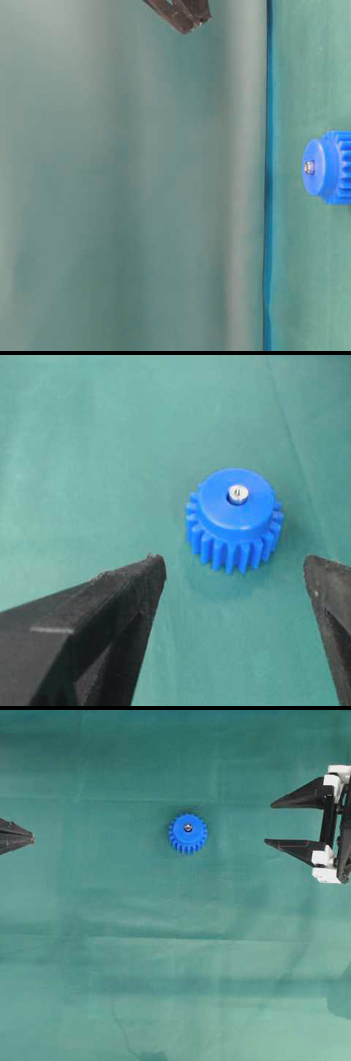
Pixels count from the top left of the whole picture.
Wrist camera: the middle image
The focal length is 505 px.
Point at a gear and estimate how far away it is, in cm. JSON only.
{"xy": [235, 522], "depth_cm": 31.0}
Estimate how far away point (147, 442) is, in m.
0.40
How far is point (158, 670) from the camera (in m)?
0.30
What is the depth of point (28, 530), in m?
0.35
